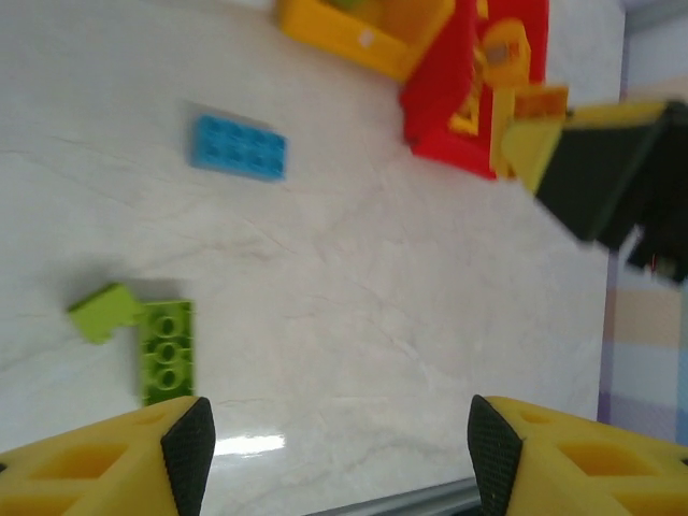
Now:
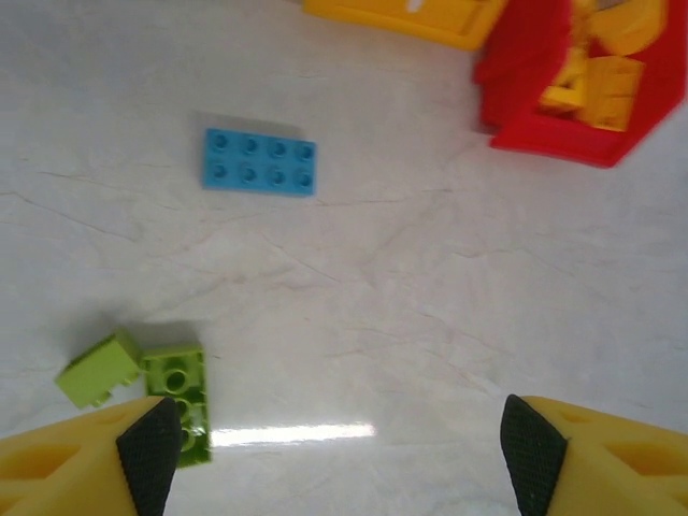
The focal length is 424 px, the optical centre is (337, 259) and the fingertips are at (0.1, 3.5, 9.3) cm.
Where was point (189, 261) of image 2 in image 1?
[175, 227]
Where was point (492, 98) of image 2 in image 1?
[414, 119]
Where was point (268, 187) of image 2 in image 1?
[249, 169]
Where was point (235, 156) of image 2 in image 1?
[226, 140]
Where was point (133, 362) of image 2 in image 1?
[136, 306]
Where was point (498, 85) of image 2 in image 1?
[417, 110]
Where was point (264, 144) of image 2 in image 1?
[250, 133]
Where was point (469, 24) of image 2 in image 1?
[400, 61]
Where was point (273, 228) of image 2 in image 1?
[246, 205]
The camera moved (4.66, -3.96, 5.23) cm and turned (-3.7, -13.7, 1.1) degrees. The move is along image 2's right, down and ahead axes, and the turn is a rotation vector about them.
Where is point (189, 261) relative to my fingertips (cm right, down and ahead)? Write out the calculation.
Match in image 1: (175, 227)
Lens distortion: small
Corrected for the turn = (175, 227) rotated by (3.7, 13.7, -1.1) degrees = (282, 204)
Parallax in x = 282 - 189 = 93 px
Pixels from centre = 282 - 337 = -55 px
Depth = (focal length * move right - pixels from centre * move ahead) / parallax = (424 * 4.66 - (-55) * 5.23) / 93 = (1975.84 - (-287.65)) / 93 = 2263.49 / 93 = 24.3 cm
Right of the camera = (x - centre x) * depth / focal length = (189 - 337) * 24.3 / 424 = -8.5 cm
Down from the camera = (y - centre y) * depth / focal length = (261 - 259) * 24.3 / 424 = 0.1 cm
From the fingertips = (right, down, depth) - fingertips = (-8.5, 0.1, 24.3) - (0.1, 3.5, 9.3) = (-8.6, -3.4, 15.0) cm
Between the fingers? no
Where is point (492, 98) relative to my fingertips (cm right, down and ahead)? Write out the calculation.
Match in image 1: (414, 119)
Lens distortion: small
Corrected for the turn = (414, 119) rotated by (3.7, 13.7, -1.1) degrees = (526, 73)
Parallax in x = 526 - 492 = 34 px
Pixels from centre = 526 - 337 = 189 px
Depth = (focal length * move right - pixels from centre * move ahead) / parallax = (424 * 4.66 - 189 * 5.23) / 34 = (1975.84 - 988.47) / 34 = 987.37 / 34 = 29.0 cm
Right of the camera: about 10.7 cm
Down from the camera: about -11.1 cm
From the fingertips = (right, down, depth) - fingertips = (10.7, -11.1, 29.0) - (0.1, 3.5, 9.3) = (10.6, -14.6, 19.7) cm
Between the fingers? no
